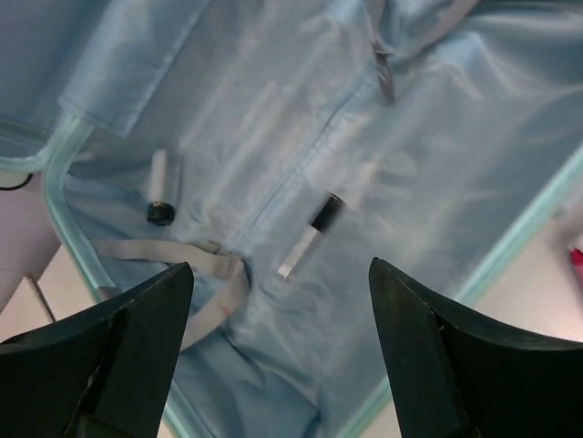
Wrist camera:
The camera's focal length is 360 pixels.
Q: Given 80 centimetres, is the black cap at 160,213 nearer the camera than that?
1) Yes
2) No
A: 1)
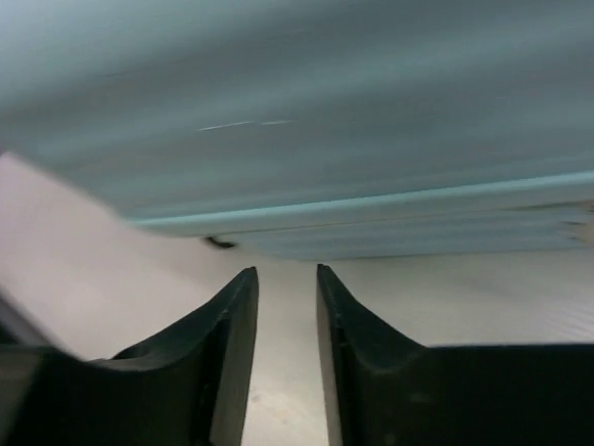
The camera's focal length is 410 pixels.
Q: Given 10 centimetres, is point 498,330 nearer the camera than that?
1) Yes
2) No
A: 2)
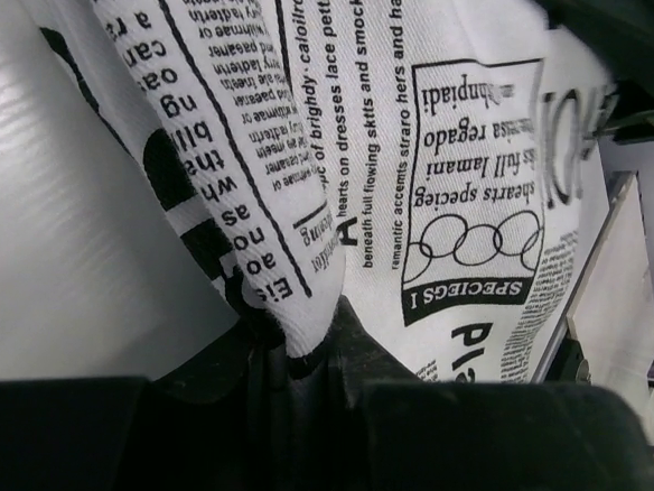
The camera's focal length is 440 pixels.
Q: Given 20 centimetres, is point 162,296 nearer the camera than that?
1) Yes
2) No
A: 1)
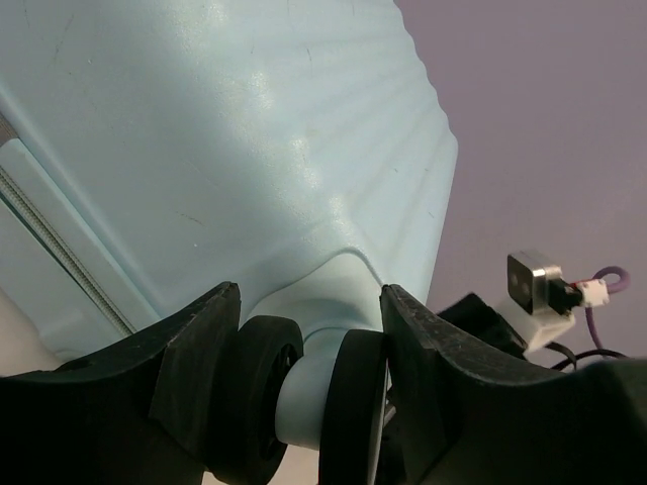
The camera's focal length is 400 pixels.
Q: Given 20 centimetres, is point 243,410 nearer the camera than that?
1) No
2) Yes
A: 2)
